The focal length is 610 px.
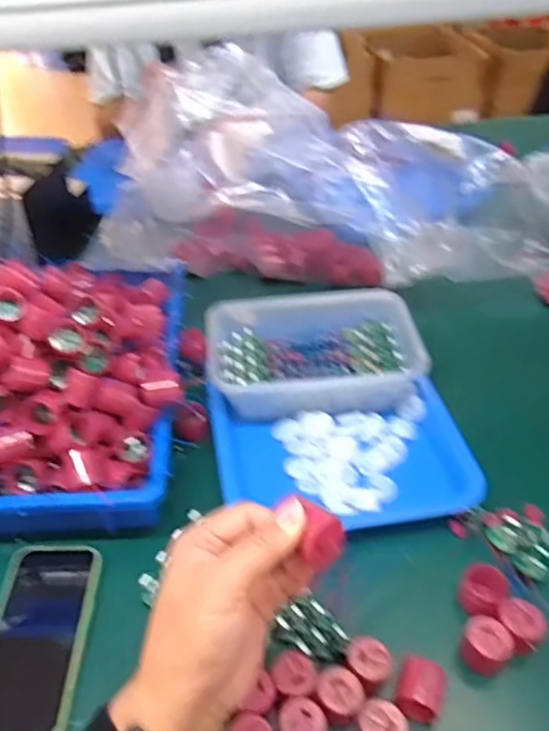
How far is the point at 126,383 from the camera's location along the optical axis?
0.534 m

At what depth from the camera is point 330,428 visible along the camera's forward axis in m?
0.611

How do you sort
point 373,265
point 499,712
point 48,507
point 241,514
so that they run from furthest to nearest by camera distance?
point 373,265 > point 48,507 > point 499,712 > point 241,514

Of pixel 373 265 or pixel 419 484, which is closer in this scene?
pixel 419 484

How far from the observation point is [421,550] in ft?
1.711

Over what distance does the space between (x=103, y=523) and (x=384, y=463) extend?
266 mm

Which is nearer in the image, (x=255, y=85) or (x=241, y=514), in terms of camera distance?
(x=241, y=514)

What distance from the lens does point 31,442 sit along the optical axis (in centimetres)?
48.8

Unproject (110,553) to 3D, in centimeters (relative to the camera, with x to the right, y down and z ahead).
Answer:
(-14.3, 16.3, 51.6)

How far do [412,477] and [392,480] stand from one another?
1.9cm

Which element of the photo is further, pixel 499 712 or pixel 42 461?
pixel 42 461

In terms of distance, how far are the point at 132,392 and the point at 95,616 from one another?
187mm

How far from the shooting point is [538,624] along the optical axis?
448mm

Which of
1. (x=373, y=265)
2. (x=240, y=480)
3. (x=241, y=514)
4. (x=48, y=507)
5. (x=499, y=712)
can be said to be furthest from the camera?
(x=373, y=265)

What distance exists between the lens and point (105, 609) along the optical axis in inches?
19.12

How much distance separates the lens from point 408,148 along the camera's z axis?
2.374 ft

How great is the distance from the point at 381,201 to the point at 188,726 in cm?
68.2

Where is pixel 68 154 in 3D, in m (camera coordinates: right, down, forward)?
(-0.393, -0.402, 1.126)

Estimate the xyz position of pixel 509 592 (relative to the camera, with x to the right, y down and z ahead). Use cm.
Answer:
(17.5, 17.0, 47.3)

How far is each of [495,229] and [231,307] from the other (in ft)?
1.430

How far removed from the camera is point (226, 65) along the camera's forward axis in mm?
821

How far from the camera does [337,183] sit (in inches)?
33.70

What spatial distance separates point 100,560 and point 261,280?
1.505 ft
